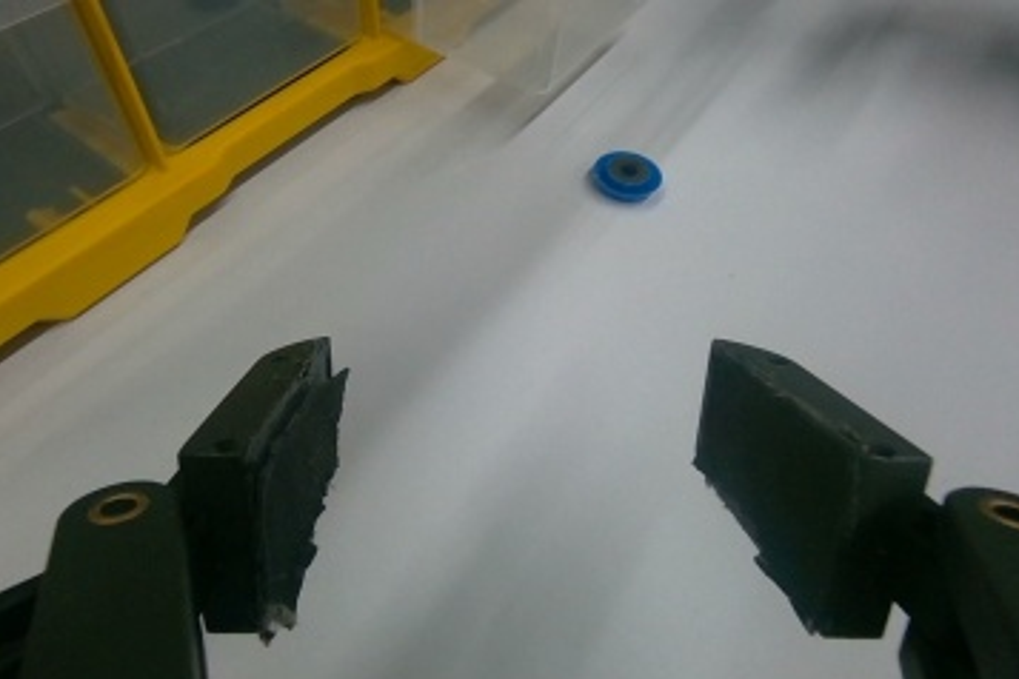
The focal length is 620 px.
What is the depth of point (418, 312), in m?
0.230
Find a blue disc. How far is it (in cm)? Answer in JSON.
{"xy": [626, 178], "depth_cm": 26.6}
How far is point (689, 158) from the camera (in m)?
0.286
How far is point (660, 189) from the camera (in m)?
0.273
